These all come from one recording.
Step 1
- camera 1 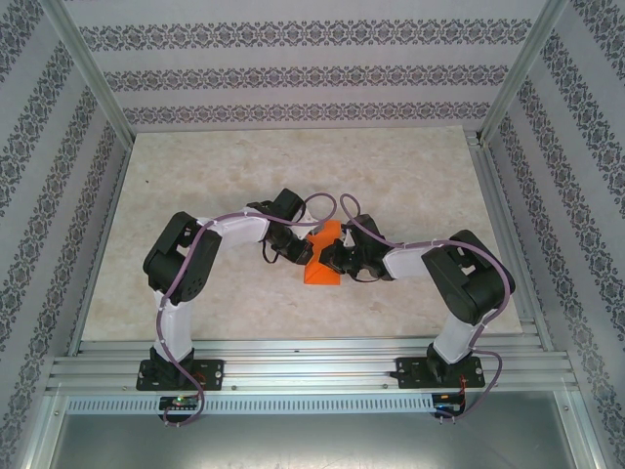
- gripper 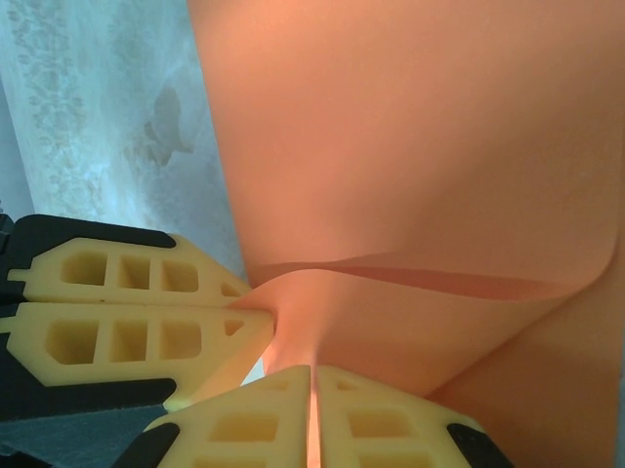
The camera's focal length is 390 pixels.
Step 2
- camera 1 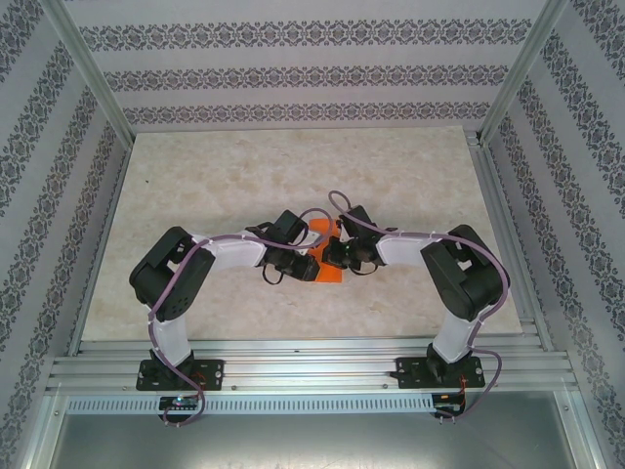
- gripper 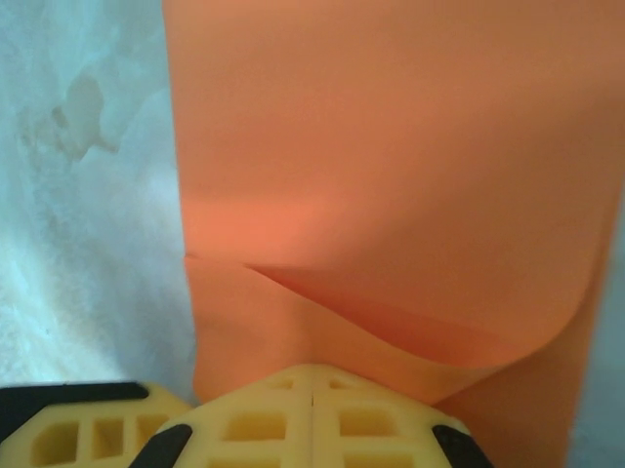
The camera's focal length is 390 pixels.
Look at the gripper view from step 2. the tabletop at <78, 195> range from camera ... 15 cm
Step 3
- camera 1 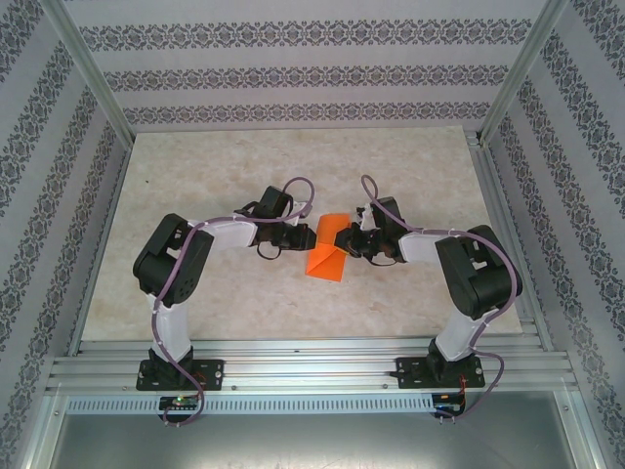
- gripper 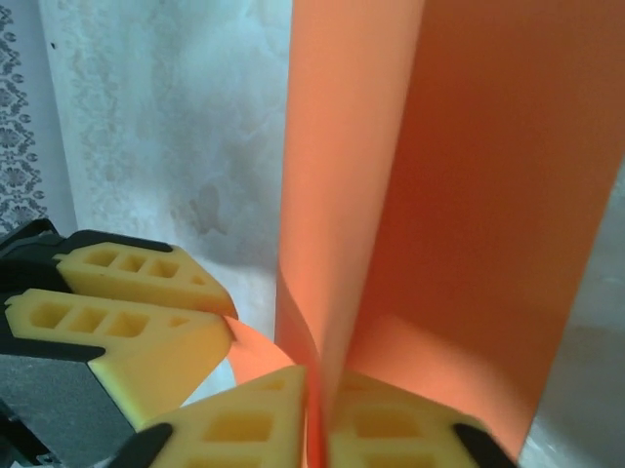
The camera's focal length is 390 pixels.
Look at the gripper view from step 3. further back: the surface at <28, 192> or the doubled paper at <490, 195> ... the surface at <28, 192>
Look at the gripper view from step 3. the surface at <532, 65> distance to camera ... 7 cm
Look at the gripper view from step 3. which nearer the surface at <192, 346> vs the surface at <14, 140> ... the surface at <192, 346>
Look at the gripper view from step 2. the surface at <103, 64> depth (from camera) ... 12 cm
